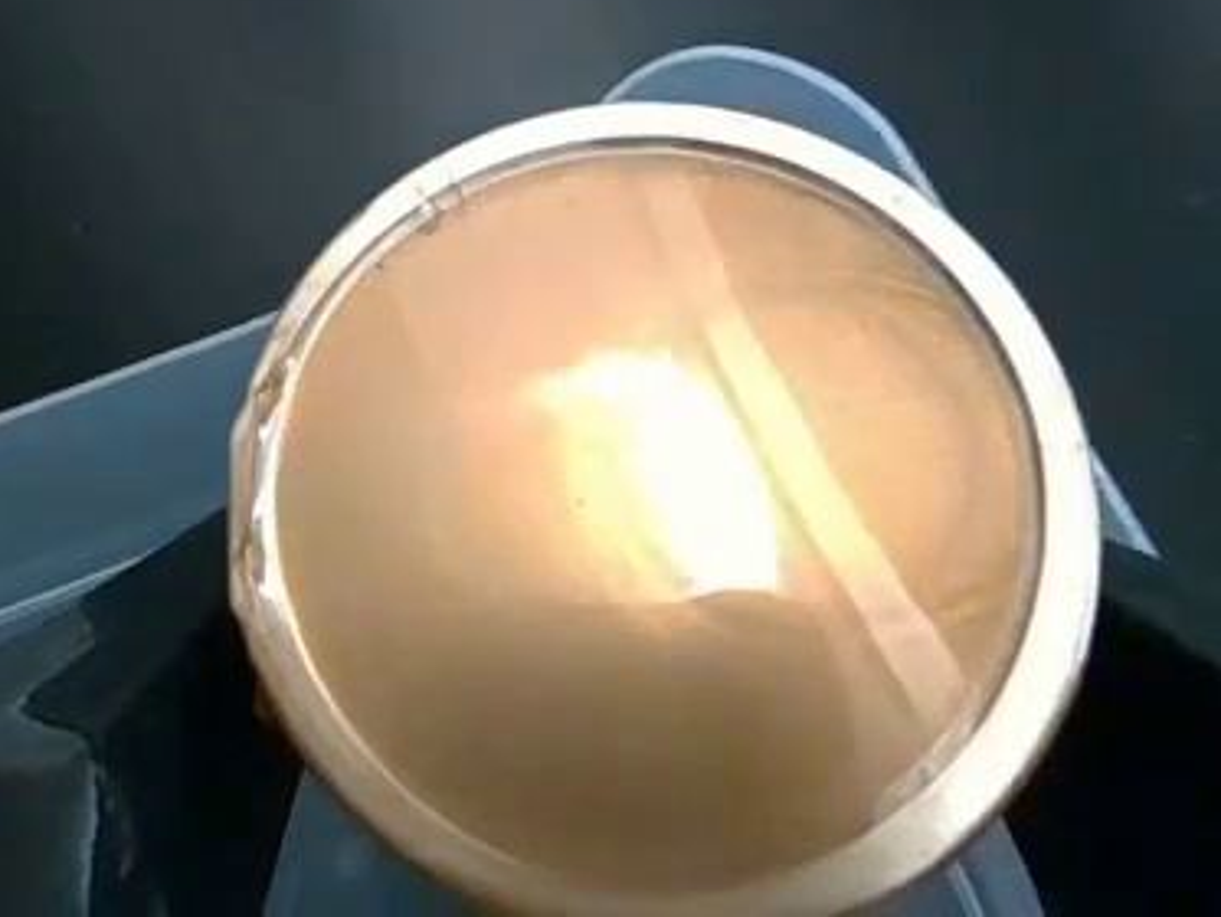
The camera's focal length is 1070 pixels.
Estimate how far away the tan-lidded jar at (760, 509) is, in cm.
7.3
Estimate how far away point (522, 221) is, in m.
0.084
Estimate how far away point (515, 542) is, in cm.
7.5
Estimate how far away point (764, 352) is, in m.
0.079
